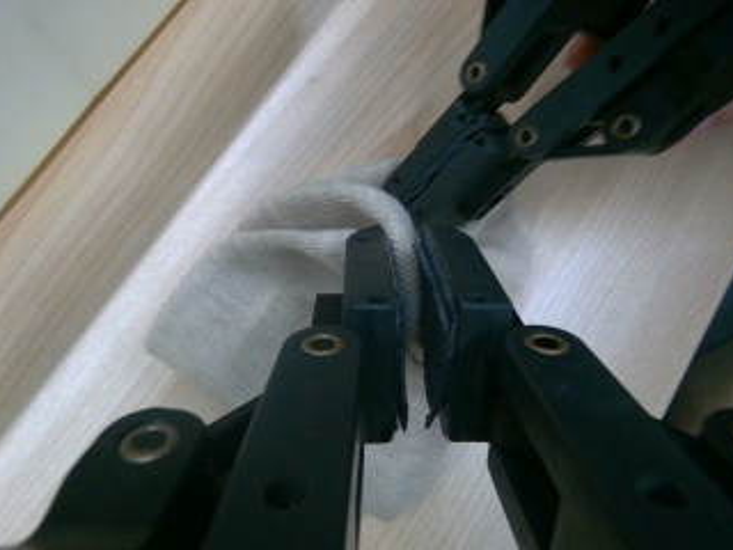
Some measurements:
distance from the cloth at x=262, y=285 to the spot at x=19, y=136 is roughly 9 cm
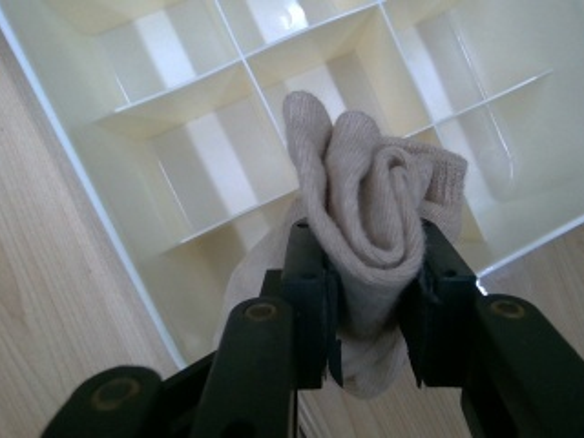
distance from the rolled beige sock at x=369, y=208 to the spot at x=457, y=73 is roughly 17 cm
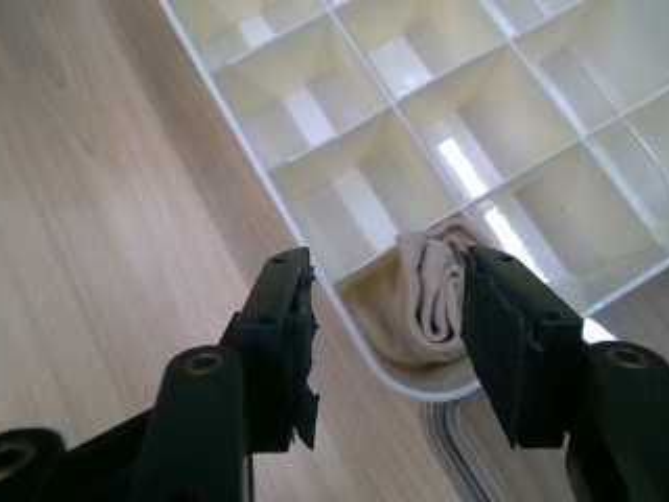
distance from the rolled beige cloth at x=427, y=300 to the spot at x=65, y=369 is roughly 20 cm
